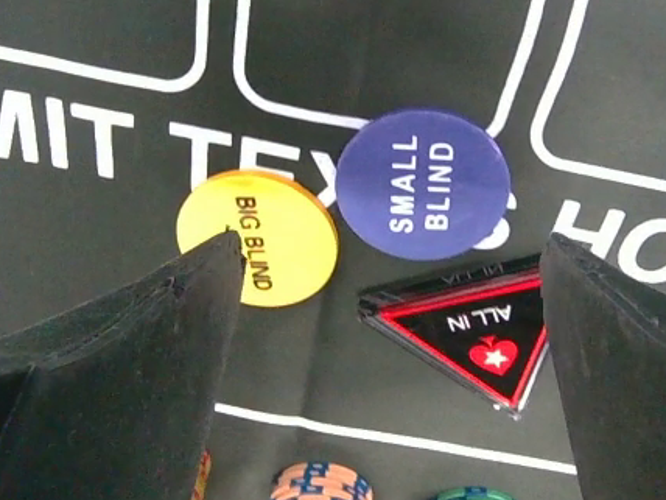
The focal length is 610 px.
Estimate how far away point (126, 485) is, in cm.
8.6
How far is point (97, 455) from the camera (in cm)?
7.8
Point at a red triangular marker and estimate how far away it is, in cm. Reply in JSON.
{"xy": [472, 324], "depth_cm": 18.7}
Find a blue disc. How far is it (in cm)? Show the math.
Pixel: (422, 178)
Edges: (336, 185), (509, 185)
Size in pixels = 509 - 336 = 173 px
Physical size: about 4.7 cm
Distance from the camera = focal length * physical size / size in pixels = 610 * 4.7 / 173 = 16.6 cm
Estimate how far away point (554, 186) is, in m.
0.168
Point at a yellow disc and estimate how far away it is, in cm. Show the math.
Pixel: (288, 232)
Edges: (201, 185), (322, 285)
Size in pixels = sqrt((322 - 201)^2 + (285 - 185)^2) = 157 px
Physical size: about 4.7 cm
Distance from the camera = focal length * physical size / size in pixels = 610 * 4.7 / 157 = 18.3 cm
